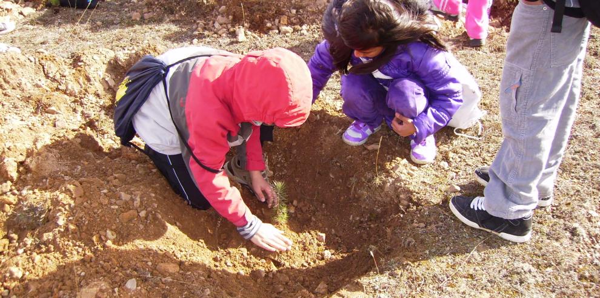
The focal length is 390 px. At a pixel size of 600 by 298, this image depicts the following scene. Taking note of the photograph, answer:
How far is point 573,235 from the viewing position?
220 centimetres

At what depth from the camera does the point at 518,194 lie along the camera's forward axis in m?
1.95

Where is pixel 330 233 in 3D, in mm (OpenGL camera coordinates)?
(209, -578, -2643)

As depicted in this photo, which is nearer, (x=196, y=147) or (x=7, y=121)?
(x=196, y=147)

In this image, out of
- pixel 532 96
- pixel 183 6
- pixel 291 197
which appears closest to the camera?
pixel 532 96

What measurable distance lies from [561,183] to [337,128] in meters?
1.51

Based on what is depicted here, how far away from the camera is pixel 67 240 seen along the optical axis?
6.75ft

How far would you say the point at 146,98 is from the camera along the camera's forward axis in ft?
7.13

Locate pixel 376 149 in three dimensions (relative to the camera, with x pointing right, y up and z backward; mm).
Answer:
(550, -4, -2803)

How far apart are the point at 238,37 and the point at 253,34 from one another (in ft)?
0.55

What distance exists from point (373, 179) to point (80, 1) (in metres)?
4.01

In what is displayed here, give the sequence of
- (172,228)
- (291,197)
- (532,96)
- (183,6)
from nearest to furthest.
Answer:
(532,96), (172,228), (291,197), (183,6)

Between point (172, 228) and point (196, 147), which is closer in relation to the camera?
point (196, 147)

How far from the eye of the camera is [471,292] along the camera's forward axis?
2031 mm

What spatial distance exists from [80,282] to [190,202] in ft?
2.52

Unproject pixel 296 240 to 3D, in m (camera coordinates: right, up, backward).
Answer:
(-0.02, -0.61, -2.59)

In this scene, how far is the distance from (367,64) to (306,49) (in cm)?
170

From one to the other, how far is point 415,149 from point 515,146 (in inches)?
33.9

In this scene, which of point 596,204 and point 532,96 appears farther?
point 596,204

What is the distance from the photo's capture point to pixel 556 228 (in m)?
2.25

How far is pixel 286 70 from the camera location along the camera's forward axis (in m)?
1.67

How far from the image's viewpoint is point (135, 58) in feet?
10.8

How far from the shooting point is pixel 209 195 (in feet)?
6.79
